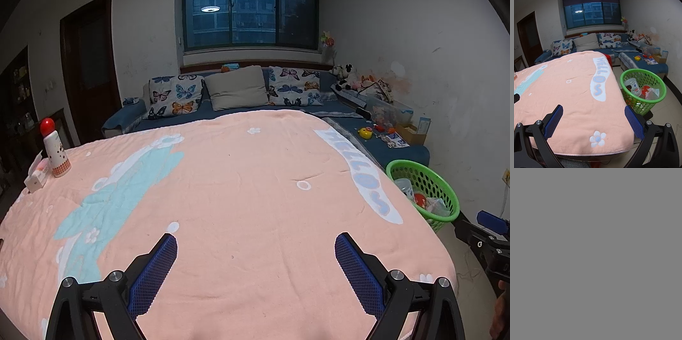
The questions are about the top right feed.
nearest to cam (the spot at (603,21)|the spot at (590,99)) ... The spot at (590,99)
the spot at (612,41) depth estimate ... 1785 mm
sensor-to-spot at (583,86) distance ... 325 mm
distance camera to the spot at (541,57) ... 1348 mm
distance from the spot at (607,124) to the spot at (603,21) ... 3066 mm
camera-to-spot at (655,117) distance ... 757 mm
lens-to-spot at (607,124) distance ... 195 mm
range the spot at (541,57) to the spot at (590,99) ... 1741 mm
